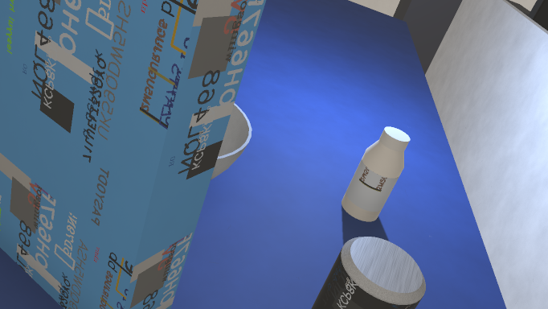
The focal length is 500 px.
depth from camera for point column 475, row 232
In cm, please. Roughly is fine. About 63 cm from the camera.
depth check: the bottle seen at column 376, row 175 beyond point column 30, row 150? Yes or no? yes
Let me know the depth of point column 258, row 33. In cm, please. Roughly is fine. 104 cm, roughly.
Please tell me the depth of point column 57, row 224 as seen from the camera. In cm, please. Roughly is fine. 33 cm or so.
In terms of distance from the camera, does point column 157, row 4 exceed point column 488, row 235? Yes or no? no
